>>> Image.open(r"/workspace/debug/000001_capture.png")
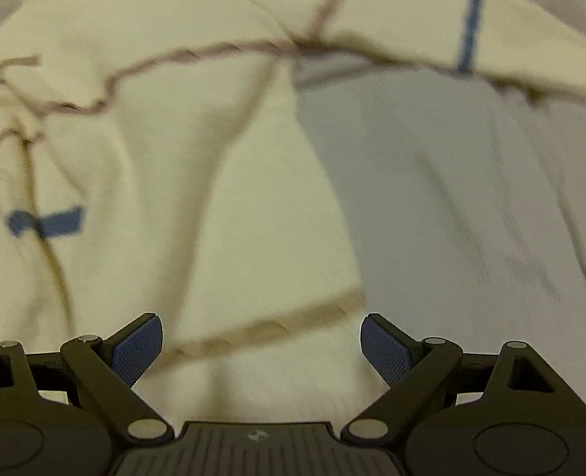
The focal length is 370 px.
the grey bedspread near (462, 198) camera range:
24.9cm
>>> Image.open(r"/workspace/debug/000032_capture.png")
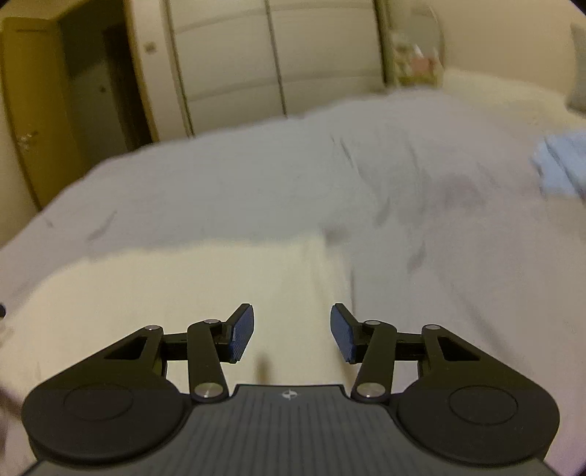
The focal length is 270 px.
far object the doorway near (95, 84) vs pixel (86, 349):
the doorway near (95, 84)
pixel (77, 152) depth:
153.0cm
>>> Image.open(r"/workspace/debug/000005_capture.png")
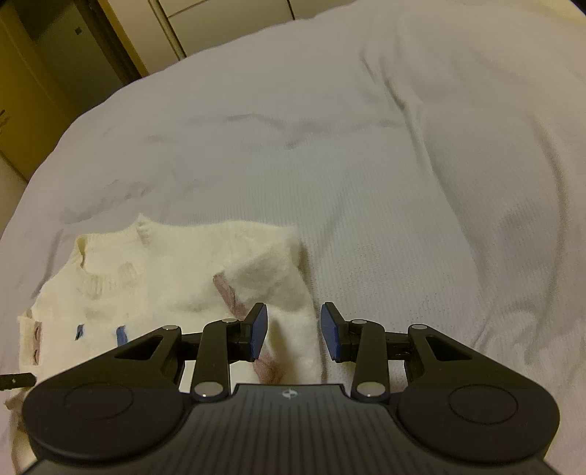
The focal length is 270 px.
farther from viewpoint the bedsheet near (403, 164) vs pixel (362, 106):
pixel (362, 106)
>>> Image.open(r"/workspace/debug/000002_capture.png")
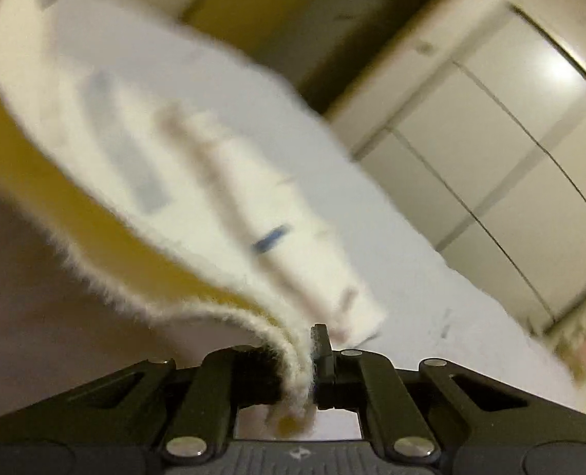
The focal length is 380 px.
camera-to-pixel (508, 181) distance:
204.8cm
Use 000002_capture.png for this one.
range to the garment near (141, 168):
37.6cm
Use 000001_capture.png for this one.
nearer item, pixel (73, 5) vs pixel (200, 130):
pixel (200, 130)
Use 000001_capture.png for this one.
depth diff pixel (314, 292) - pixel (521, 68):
-4.5cm
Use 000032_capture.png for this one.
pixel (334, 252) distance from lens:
32.4cm
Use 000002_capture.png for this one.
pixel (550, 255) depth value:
200.9cm
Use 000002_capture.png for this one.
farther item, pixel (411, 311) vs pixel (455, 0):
pixel (455, 0)
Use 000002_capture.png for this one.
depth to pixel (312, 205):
68.3cm
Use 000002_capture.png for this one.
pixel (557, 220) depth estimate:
196.1cm
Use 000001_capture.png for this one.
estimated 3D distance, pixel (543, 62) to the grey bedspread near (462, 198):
19.7cm
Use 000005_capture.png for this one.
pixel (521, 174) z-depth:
17.2cm
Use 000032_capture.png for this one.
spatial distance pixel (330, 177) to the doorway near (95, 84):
352.3cm
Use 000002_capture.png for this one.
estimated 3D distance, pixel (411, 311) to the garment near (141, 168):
51.3cm
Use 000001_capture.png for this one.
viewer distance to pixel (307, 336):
22.5cm
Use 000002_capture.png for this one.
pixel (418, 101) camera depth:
217.0cm
